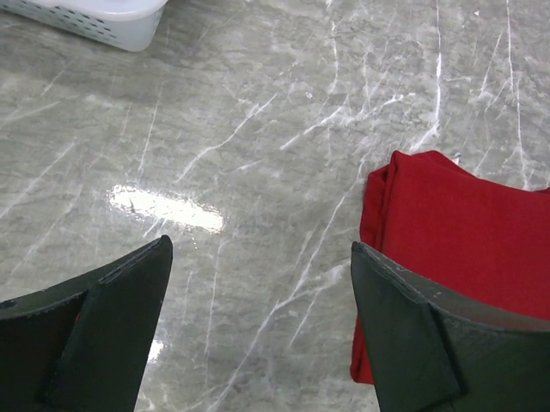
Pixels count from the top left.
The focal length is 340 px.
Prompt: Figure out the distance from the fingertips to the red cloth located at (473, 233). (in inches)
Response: Around 11.5 inches

